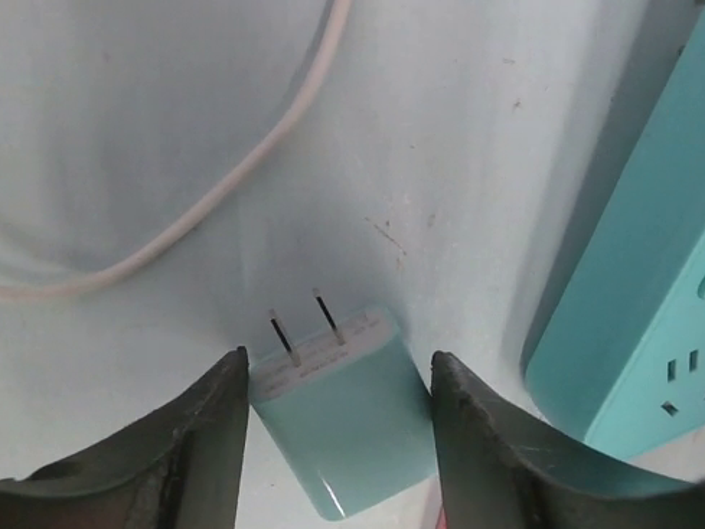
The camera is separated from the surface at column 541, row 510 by 6.0 cm.
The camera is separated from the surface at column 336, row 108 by 14.3 cm.
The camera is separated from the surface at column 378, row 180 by 15.1 cm.
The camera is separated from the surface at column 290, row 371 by 13.3 cm.
